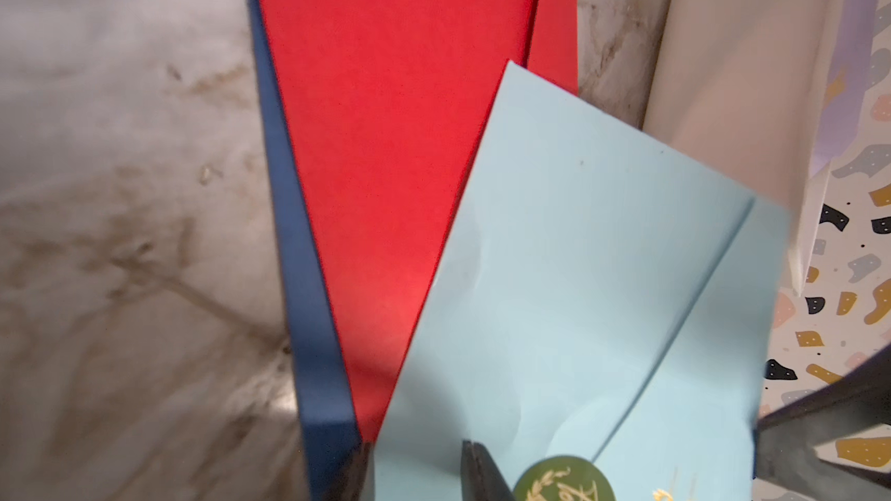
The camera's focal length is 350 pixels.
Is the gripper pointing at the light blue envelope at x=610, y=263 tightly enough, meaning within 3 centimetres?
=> Nope.
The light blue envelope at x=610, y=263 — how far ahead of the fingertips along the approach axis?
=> Approximately 2.5 centimetres.
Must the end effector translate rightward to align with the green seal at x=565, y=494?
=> Yep.
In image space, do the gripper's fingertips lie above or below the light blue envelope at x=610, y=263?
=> Below.
